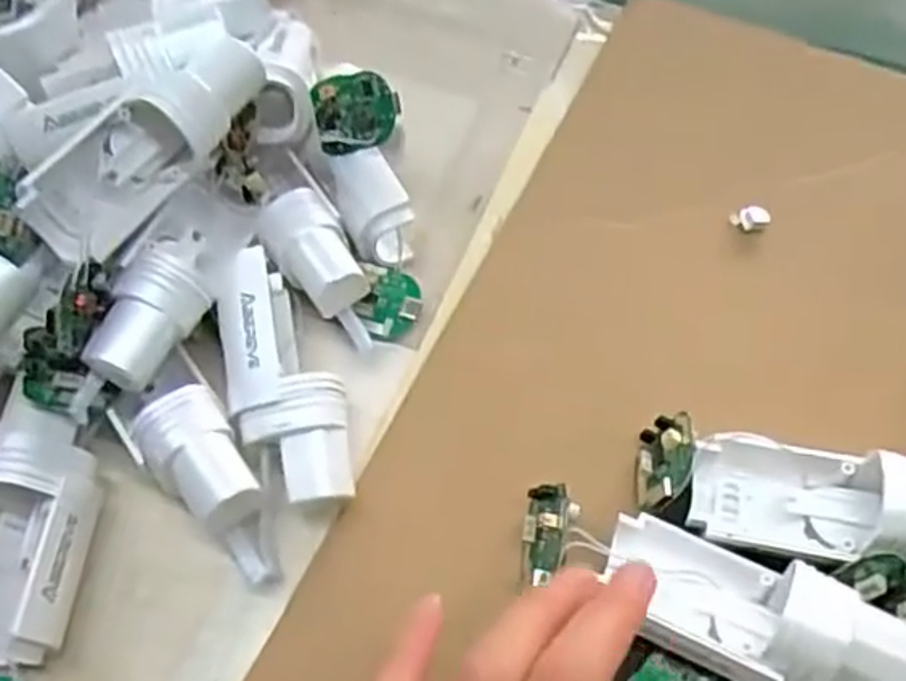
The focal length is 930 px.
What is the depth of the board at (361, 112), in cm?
35.3
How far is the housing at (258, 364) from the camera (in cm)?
32.5
